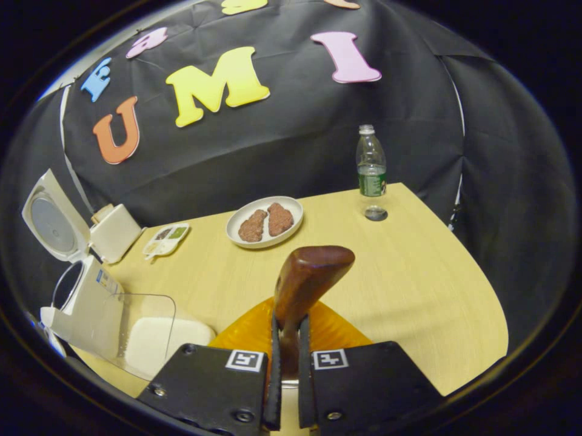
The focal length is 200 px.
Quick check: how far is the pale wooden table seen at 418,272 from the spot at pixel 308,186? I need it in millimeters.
481 mm
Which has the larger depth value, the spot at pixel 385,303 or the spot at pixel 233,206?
the spot at pixel 233,206
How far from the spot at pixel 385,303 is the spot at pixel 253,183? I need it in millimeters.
570 mm
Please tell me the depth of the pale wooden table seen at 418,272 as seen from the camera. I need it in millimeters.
254 mm
